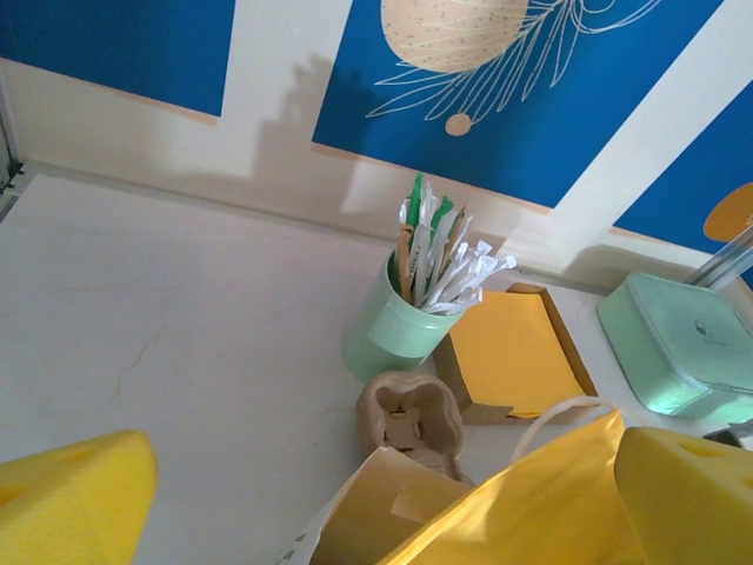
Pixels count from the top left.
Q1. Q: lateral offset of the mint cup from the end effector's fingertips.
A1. 11 mm to the right

